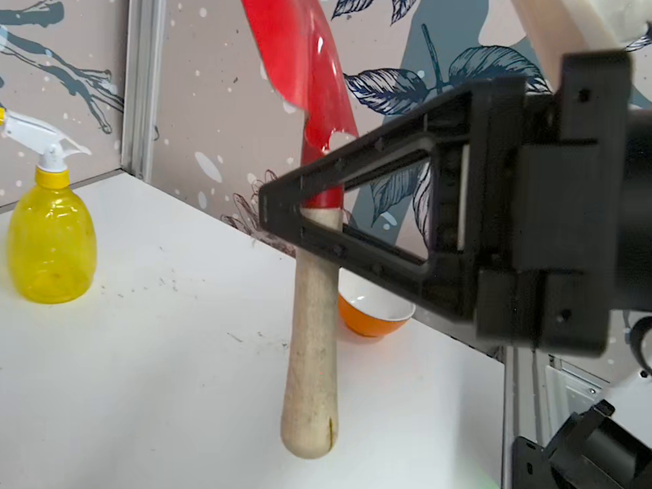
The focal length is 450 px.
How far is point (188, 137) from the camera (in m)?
0.825
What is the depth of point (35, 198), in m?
0.465
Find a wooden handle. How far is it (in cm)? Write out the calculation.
Location: (310, 425)
Opposite edges: (309, 458), (310, 253)
Apparent span = √((310 − 309)² + (458 − 253)²) = 205 px
Actual span ≈ 6.8 cm
Depth = focal length × actual span / apparent span = 450 × 6.8 / 205 = 14.9 cm
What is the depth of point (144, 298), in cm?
56.3
